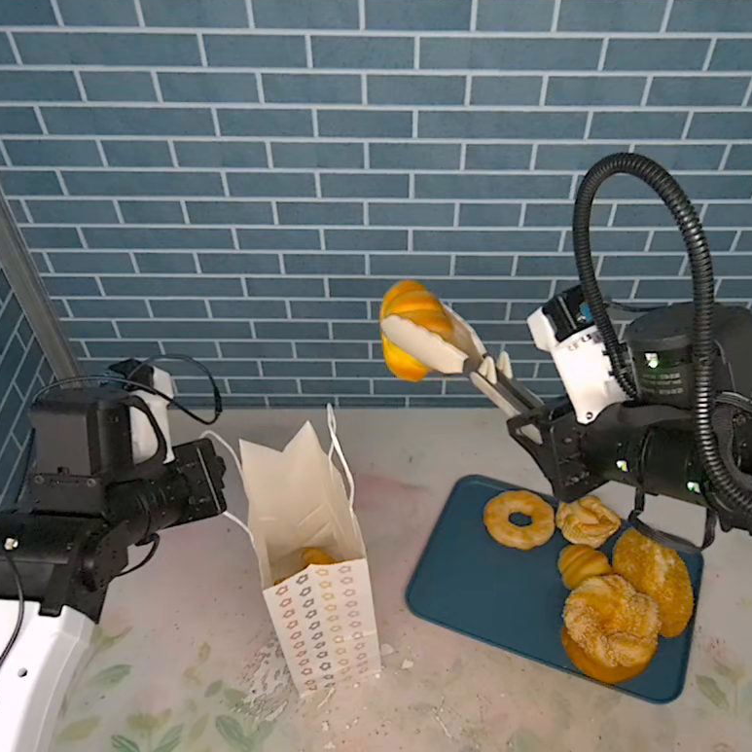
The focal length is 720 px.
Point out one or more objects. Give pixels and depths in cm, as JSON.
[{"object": "large sugared twisted bun", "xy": [611, 628], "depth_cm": 91.7}]
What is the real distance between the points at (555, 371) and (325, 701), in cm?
57.3
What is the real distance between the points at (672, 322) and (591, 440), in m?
0.11
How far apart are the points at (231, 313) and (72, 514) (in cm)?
68.9
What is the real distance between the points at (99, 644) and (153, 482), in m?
0.49
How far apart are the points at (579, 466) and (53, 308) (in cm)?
93.5
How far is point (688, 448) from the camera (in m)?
0.44
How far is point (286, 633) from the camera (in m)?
0.78
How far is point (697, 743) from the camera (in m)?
0.89
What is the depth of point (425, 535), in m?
1.08
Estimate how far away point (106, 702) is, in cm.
91.5
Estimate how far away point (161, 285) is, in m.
1.09
